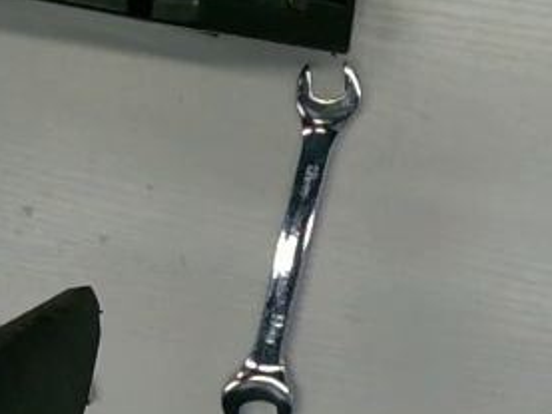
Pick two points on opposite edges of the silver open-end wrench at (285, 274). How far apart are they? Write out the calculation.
Real span ≈ 11.9 cm
Opposite edges: (258, 400), (324, 99)
Apparent span = √((324 − 258)² + (400 − 99)²) = 308 px
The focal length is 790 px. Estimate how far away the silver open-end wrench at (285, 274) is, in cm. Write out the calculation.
Distance = focal length × real span ÷ apparent span = 790 × 11.9 ÷ 308 = 30.5 cm
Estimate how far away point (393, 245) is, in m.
0.296
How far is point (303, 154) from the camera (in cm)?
29.2
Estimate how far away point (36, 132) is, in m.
0.299
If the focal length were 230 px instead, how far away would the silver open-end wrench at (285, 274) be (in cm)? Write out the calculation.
Distance = focal length × real span ÷ apparent span = 230 × 11.9 ÷ 308 = 8.9 cm
